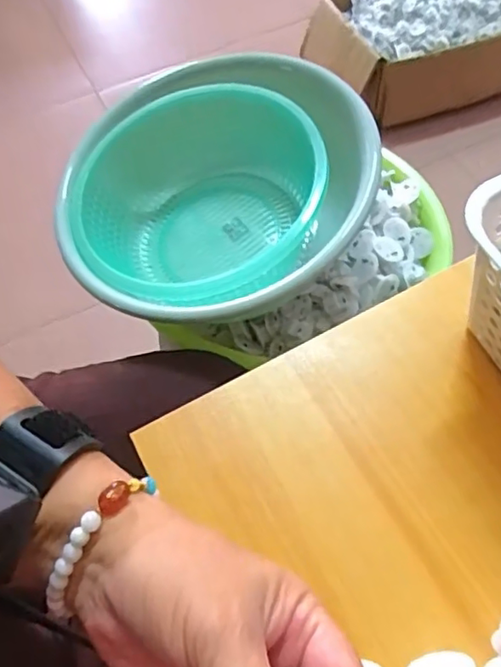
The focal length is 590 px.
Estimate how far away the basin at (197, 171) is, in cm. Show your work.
Opposite edges: (60, 187), (378, 187)
Actual span: about 29.8 cm
Span in pixels = 378 - 60 = 318 px
Distance = focal length * actual span / span in pixels = 590 * 29.8 / 318 = 55.3 cm
